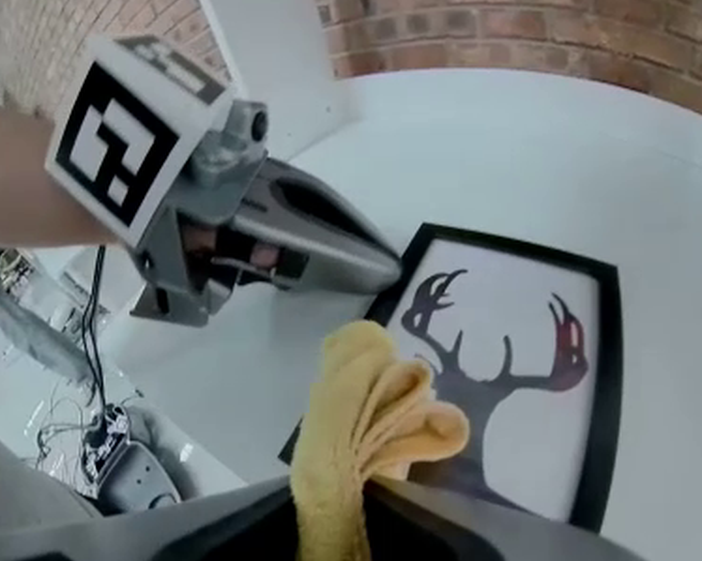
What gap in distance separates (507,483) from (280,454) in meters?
0.117

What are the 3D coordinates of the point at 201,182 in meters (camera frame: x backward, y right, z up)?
(-0.119, -0.066, 0.046)

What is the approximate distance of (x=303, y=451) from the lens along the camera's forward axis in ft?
0.281

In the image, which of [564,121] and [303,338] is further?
[564,121]

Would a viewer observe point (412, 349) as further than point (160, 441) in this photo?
No

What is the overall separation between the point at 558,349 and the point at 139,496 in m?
1.296

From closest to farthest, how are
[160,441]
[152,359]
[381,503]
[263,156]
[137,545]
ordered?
[137,545], [381,503], [263,156], [152,359], [160,441]

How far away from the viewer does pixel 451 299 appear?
0.180 metres

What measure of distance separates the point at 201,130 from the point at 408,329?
0.145m

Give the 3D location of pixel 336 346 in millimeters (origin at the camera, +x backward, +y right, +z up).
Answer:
(-120, -6, -28)

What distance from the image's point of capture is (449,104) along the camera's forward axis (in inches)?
18.00

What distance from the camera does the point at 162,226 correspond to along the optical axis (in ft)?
0.360

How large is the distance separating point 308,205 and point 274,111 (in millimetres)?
329

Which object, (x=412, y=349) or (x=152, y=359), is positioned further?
(x=152, y=359)

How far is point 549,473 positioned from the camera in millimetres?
96

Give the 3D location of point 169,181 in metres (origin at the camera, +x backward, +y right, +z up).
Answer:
(-0.098, -0.069, 0.040)

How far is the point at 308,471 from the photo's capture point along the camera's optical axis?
78 millimetres

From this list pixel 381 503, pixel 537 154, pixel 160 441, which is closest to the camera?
pixel 381 503

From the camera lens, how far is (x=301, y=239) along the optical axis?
136mm

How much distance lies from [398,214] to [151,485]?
120.2 cm

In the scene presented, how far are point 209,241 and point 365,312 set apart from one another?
10.7 cm

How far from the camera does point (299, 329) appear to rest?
197 millimetres

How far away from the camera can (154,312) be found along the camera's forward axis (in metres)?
0.169
